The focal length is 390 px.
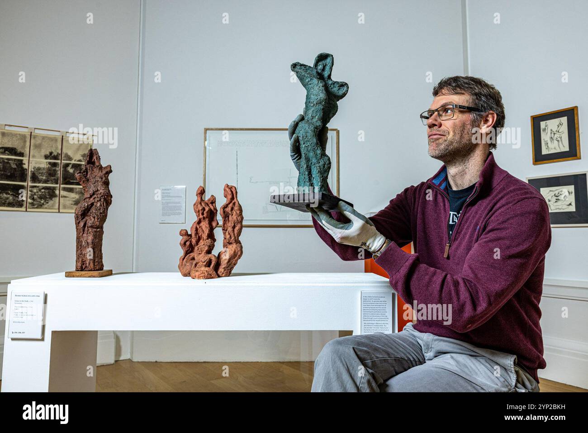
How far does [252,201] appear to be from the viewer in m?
3.95

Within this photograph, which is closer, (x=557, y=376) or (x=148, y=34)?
(x=557, y=376)

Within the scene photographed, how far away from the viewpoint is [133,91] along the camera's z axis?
157 inches

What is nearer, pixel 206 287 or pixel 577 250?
pixel 206 287

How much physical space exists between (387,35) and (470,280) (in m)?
3.40

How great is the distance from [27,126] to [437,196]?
3.57 metres

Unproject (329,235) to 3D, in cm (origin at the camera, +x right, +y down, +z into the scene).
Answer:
(18, 9, 194)

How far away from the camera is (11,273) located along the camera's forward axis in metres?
3.43

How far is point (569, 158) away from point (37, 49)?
15.6 ft

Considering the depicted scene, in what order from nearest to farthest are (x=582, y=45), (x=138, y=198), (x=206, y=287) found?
(x=206, y=287), (x=582, y=45), (x=138, y=198)

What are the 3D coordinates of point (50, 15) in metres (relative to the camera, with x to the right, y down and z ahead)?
(-2.29, -1.90, 3.69)

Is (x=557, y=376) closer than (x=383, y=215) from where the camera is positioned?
No

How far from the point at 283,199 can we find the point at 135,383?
2175 mm

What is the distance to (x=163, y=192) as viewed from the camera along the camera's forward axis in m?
3.92

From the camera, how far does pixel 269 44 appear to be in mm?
4051

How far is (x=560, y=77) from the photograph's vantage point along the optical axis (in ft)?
10.7

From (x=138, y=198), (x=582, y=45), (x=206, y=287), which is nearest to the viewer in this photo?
(x=206, y=287)

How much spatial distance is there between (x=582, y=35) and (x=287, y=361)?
366cm

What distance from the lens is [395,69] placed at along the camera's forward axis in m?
4.06

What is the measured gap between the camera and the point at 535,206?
1.49 m

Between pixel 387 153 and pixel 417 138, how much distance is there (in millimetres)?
355

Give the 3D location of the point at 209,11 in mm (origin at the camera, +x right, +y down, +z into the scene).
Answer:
(-879, -2129, 4059)

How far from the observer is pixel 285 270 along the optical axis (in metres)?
3.91
